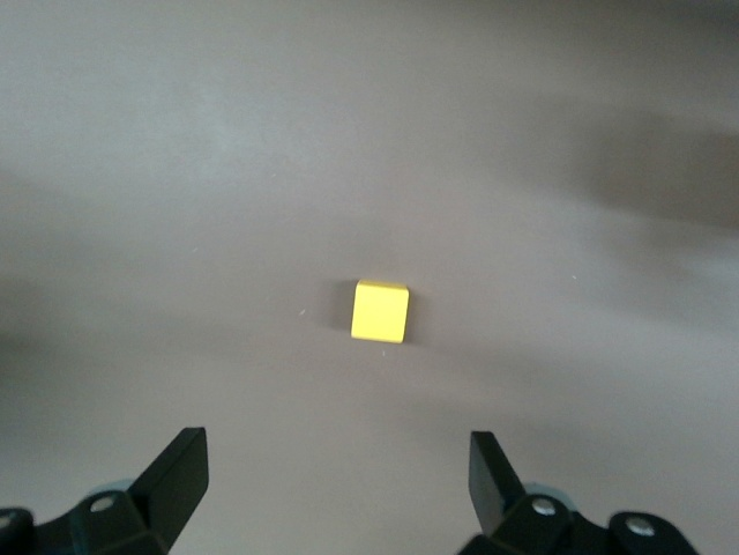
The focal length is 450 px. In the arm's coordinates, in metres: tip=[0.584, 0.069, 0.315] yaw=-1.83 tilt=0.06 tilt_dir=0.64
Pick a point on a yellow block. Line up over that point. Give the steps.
Yellow block: at (381, 303)
Going straight down, the gripper lands at: (371, 320)
Gap right in the image ≈ 0.009 m
Gap up in the image ≈ 0.016 m
Image right, in the arm's axes = (cos(yaw), sin(yaw)) = (cos(-1.83), sin(-1.83)) = (-0.256, -0.967)
Image up, in the arm's axes = (-sin(yaw), cos(yaw)) = (0.967, -0.256)
Move = gap right × image right + gap up × image up = 0.009 × (-0.256, -0.967) + 0.016 × (0.967, -0.256) = (0.013, -0.013) m
New position = tip + move = (0.584, 0.069) + (0.013, -0.013) = (0.597, 0.056) m
Length of the move = √(0.013² + (-0.013)²) = 0.018 m
Lined up to begin with (within 0.02 m)? 0.018 < 0.02, so yes
